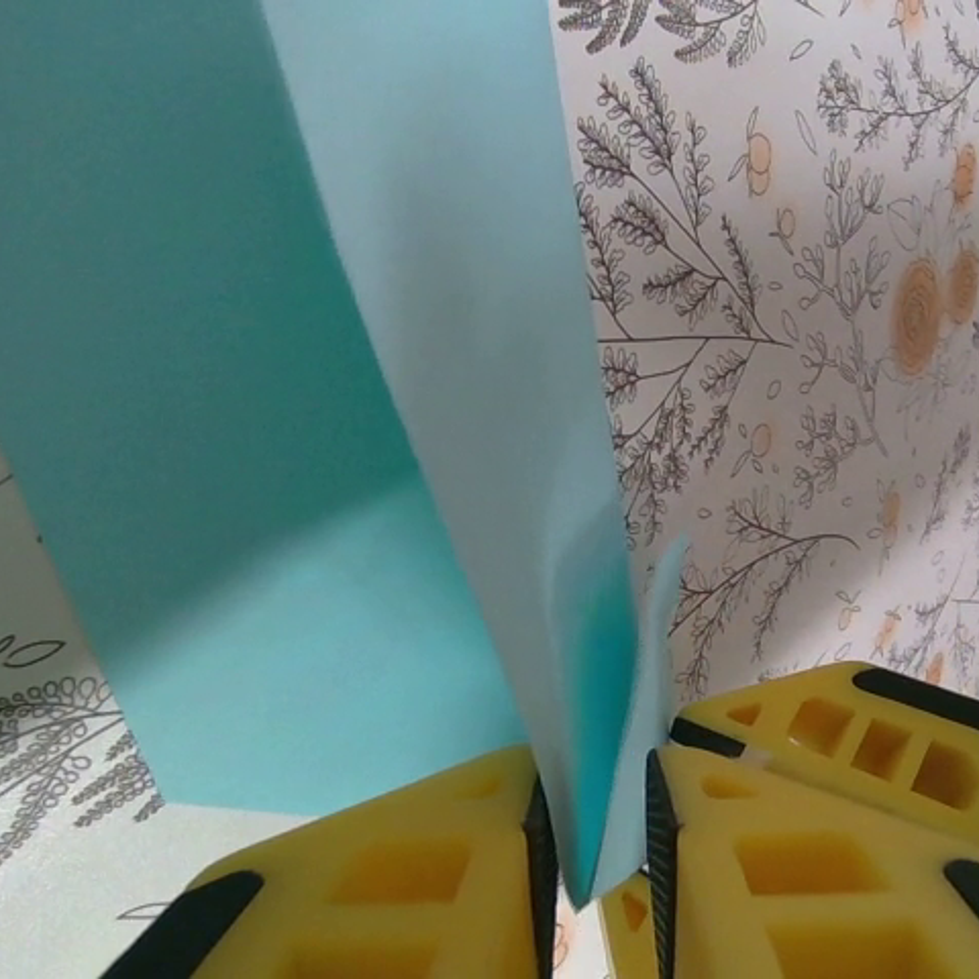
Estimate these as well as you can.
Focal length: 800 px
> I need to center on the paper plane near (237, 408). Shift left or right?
Left
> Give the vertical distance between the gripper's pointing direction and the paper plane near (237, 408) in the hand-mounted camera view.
Up by 0.035 metres
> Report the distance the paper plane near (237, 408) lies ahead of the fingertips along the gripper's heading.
0.032 metres
